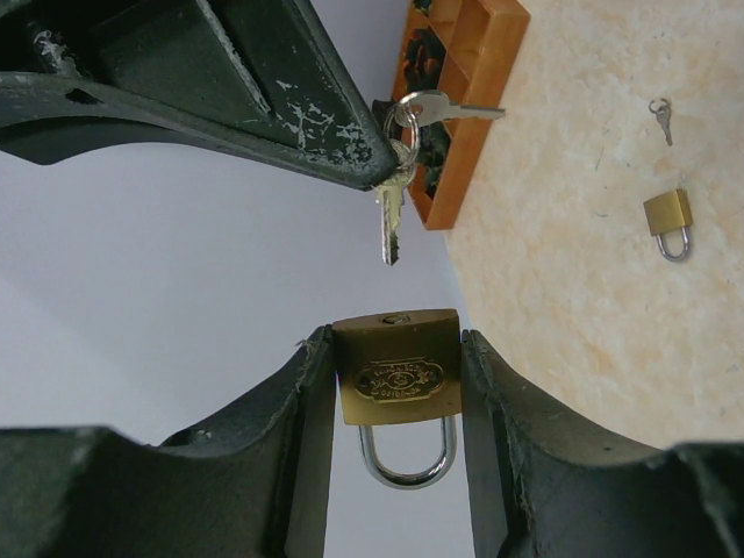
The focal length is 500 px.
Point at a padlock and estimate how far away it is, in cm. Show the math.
Location: (669, 208)
Endpoints: (664, 194), (679, 262)
Apparent span = √((679 − 664)² + (262 − 194)²) = 70 px
Actual span ≈ 5.8 cm
Depth = focal length × actual span / apparent span = 500 × 5.8 / 70 = 41.4 cm
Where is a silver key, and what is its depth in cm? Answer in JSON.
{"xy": [435, 109], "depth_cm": 14.2}
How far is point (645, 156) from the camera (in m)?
0.442
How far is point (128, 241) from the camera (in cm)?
75.9
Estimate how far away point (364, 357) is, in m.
0.137
